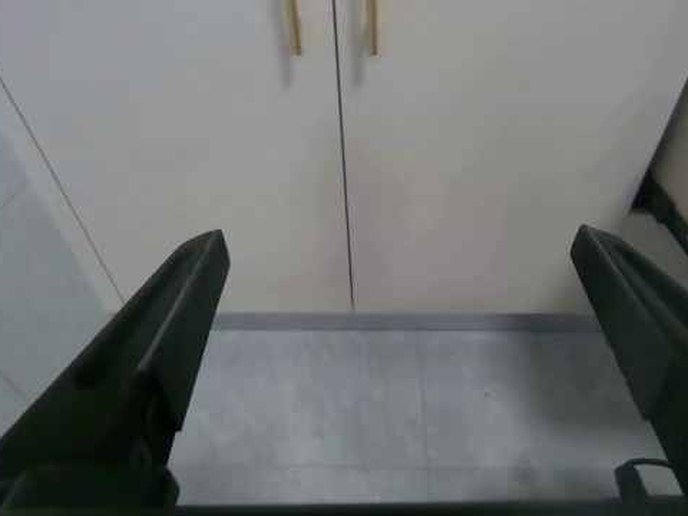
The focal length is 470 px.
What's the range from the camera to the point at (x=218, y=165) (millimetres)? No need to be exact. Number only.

606

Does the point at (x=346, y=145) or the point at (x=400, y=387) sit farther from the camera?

point at (x=400, y=387)

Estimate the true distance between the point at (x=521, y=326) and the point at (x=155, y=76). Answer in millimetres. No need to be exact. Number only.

742

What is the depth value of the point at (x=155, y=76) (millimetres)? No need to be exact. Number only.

529

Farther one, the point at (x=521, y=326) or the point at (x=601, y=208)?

point at (x=521, y=326)

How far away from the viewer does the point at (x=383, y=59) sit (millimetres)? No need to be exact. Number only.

502

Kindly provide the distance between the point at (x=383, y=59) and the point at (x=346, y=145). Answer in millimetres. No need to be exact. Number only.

114

